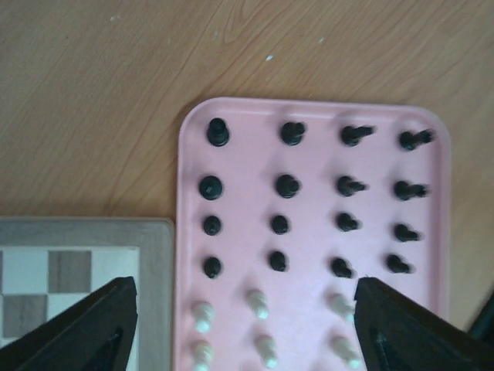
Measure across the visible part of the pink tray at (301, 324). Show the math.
Actual size ≈ 22.7 cm
Edge pixels: (177, 233), (447, 237)
Apparent size = √((447 − 177)² + (237 − 233)²) = 270 px
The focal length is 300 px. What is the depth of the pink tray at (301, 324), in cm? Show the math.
Depth = focal length × actual size ÷ apparent size = 300 × 22.7 ÷ 270 = 25.2 cm
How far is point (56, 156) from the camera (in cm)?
23.7
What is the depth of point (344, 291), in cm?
25.3
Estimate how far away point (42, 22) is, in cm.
23.6
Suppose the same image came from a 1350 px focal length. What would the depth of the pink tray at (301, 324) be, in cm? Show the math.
Depth = focal length × actual size ÷ apparent size = 1350 × 22.7 ÷ 270 = 113.5 cm
